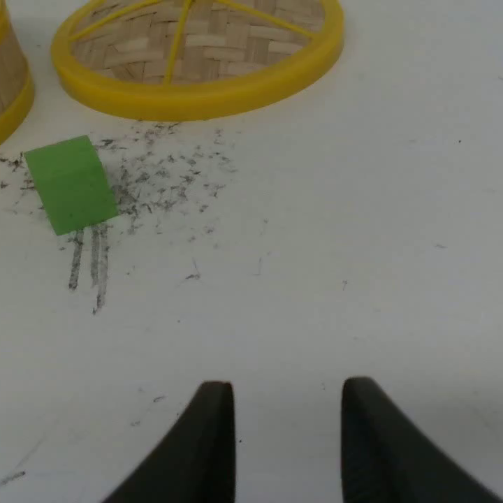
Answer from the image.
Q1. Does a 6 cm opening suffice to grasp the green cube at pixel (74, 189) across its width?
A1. yes

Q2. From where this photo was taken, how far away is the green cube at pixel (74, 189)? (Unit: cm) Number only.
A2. 33.4

